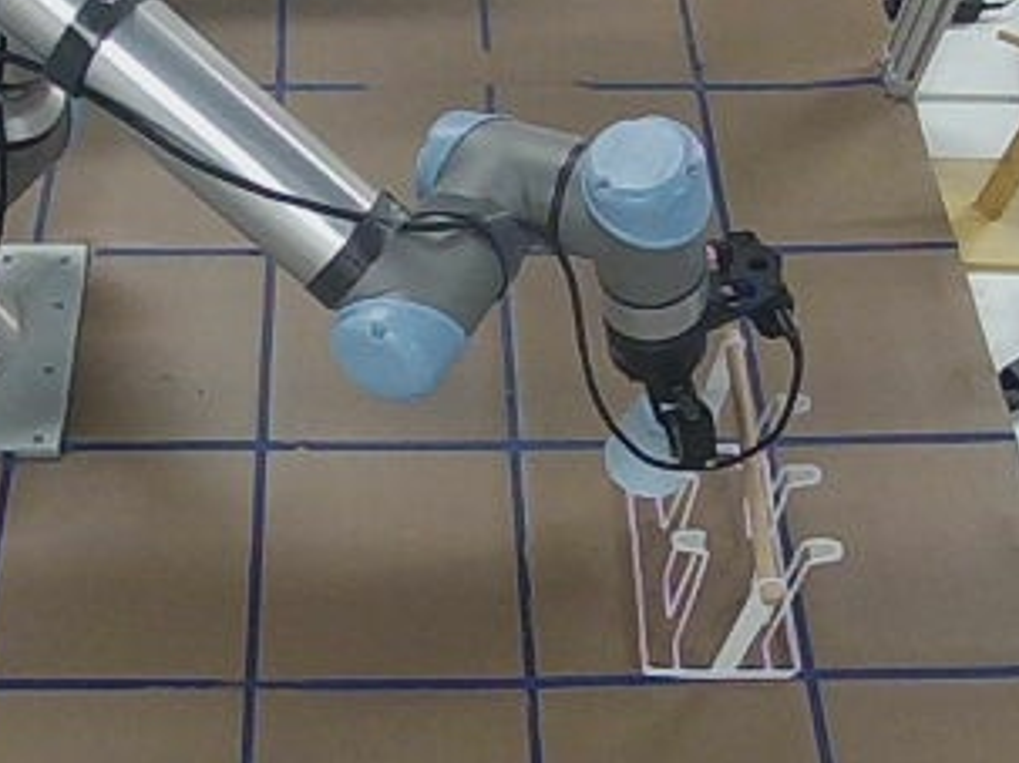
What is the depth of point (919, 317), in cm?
125.1
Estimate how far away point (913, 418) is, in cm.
118.8
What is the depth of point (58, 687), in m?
1.061
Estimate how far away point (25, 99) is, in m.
1.040
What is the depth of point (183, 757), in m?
1.030
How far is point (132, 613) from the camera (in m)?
1.094
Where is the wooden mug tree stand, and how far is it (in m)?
(1017, 210), 1.400 m
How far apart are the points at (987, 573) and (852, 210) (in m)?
0.430
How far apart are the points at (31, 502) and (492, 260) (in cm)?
56.3
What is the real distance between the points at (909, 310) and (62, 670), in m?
0.897
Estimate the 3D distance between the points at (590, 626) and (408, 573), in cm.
16.7
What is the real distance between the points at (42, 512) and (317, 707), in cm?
32.2
